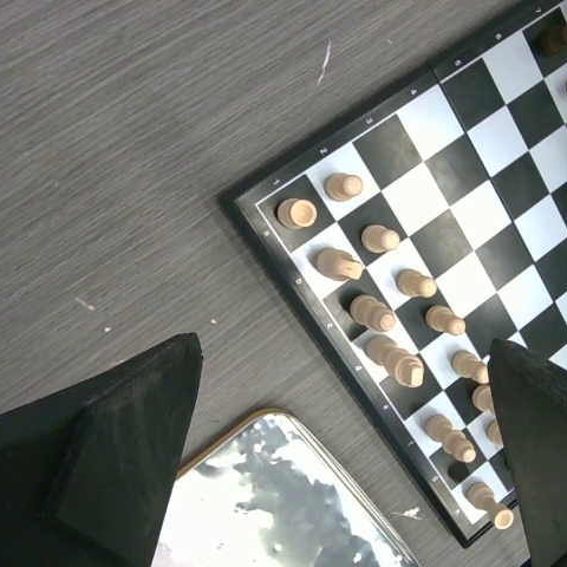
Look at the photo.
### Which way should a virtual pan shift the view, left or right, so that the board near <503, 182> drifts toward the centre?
Right

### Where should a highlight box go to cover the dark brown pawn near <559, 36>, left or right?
Right

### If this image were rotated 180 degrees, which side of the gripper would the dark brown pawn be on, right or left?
Left

